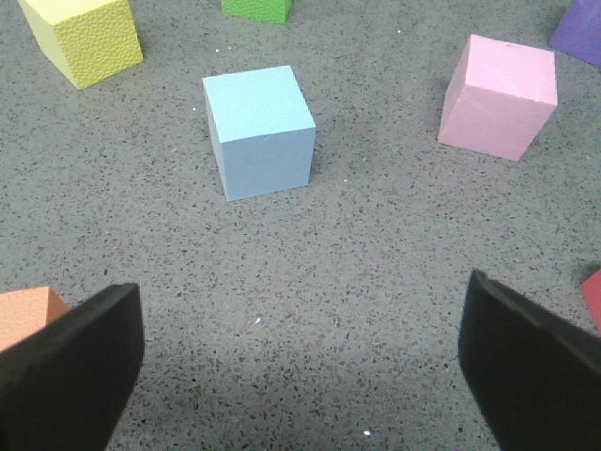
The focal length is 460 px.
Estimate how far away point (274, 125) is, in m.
0.281
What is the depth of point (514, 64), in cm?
33.0
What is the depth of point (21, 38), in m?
0.405
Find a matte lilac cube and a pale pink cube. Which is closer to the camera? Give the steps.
Matte lilac cube: pixel (577, 37), depth ~ 42.6 cm
Pale pink cube: pixel (501, 93), depth ~ 31.4 cm
Comparison: 31.4 < 42.6
Answer: pale pink cube
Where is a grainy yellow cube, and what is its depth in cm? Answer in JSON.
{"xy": [88, 37], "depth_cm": 34.9}
